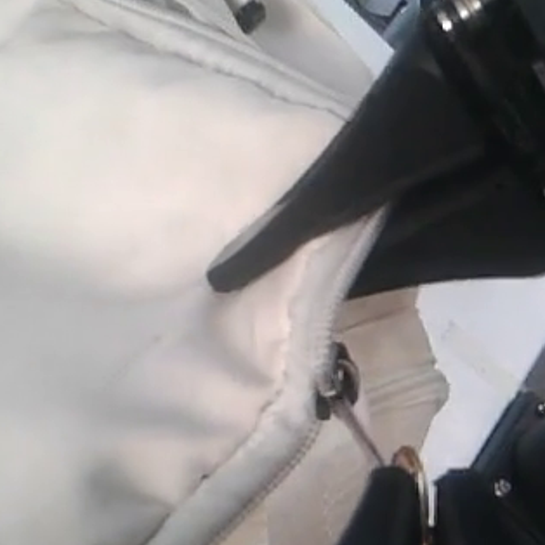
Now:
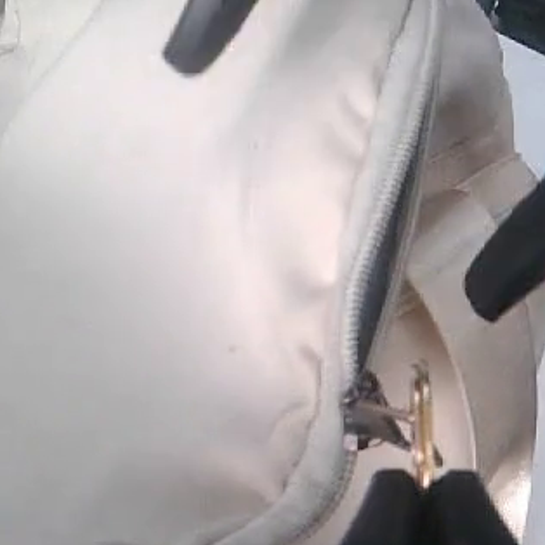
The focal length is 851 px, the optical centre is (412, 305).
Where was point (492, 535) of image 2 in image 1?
on the gripper
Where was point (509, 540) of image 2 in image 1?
on the gripper
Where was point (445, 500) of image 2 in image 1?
on the gripper
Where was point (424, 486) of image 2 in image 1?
on the gripper
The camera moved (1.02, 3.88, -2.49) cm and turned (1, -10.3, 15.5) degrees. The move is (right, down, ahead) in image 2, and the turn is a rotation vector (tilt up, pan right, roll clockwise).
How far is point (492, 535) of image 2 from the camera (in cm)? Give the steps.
Same point in image 1: it moves with the camera, so can't triangulate
Depth by eye ≈ 9.5 cm
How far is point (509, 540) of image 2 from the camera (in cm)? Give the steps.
Same point in image 1: it moves with the camera, so can't triangulate
Depth by eye ≈ 9.4 cm
